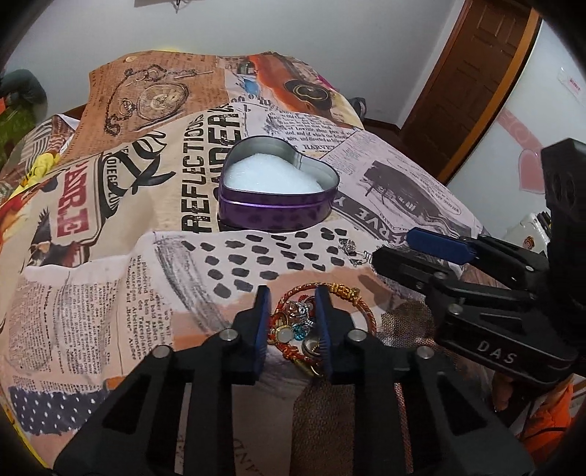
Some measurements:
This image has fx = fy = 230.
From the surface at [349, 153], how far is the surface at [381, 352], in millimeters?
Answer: Approx. 269 mm.
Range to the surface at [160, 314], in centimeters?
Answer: Approx. 10.4 cm.
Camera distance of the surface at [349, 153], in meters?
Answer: Approx. 0.283 m.
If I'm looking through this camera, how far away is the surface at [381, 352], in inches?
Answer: Approx. 2.5 in.
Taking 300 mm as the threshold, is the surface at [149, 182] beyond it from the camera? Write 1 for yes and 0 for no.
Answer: 0
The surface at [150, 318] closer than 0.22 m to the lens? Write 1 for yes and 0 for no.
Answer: 1
